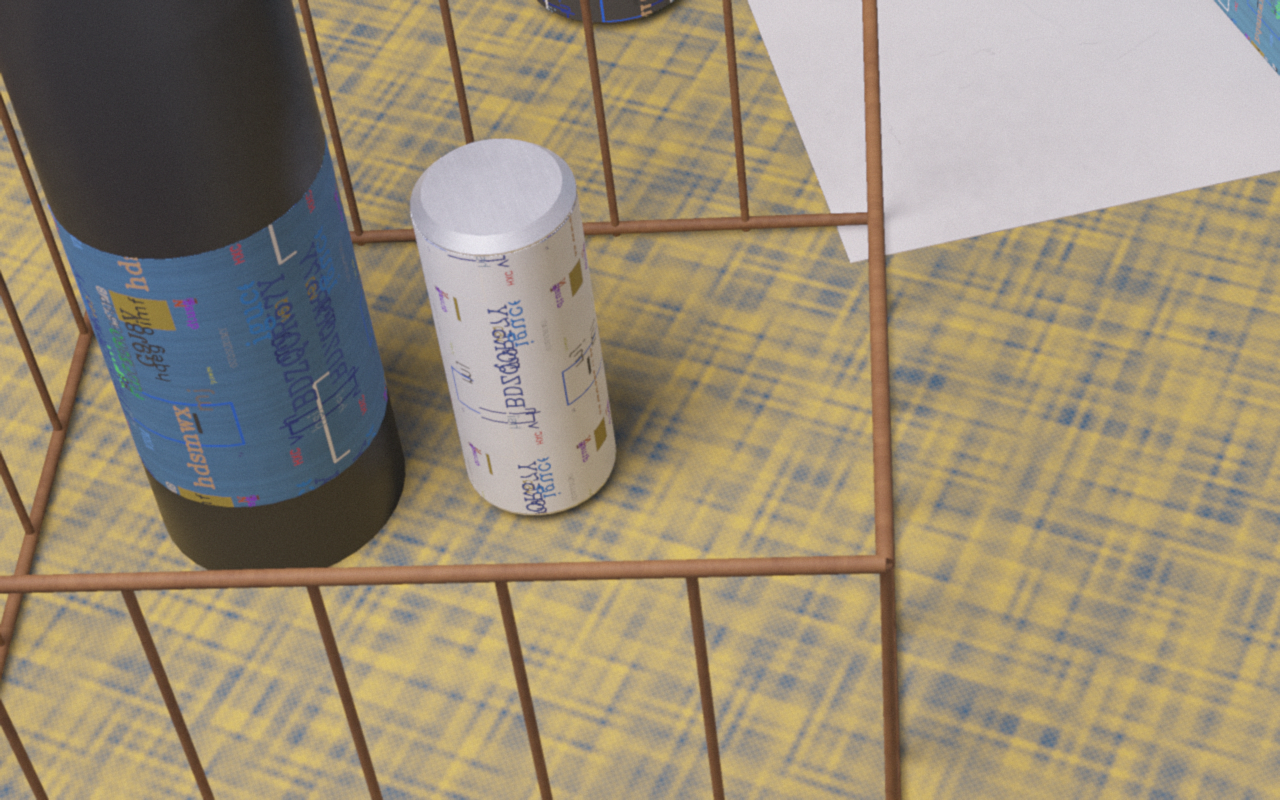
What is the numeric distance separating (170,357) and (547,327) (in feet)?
0.391

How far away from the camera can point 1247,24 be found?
99.9cm

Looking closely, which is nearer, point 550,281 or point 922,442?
point 550,281

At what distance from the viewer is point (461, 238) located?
30.43 inches

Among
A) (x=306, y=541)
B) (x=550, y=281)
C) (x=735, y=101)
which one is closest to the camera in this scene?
(x=550, y=281)

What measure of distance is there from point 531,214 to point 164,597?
0.655 ft

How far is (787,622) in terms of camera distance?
0.828m

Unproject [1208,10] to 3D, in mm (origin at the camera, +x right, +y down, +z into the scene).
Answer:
(232, -159, 1019)

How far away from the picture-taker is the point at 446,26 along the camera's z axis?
2.913 feet

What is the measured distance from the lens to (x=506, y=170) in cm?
79.1

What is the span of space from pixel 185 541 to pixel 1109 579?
315 millimetres

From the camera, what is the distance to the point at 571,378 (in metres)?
0.823

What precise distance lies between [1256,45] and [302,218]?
0.429 metres

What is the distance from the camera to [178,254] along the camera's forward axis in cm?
74.5

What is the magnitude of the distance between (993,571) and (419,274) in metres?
0.259

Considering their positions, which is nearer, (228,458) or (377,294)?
(228,458)

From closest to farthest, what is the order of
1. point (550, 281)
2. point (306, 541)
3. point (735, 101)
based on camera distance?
point (550, 281)
point (306, 541)
point (735, 101)

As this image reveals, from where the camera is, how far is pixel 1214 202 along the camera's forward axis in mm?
944

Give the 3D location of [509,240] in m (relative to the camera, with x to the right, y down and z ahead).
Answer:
(-0.040, -0.049, 0.772)

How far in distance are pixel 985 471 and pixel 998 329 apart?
0.069 m

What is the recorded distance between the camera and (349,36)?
41.74 inches

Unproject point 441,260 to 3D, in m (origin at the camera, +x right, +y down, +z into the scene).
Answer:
(-0.062, -0.044, 0.781)
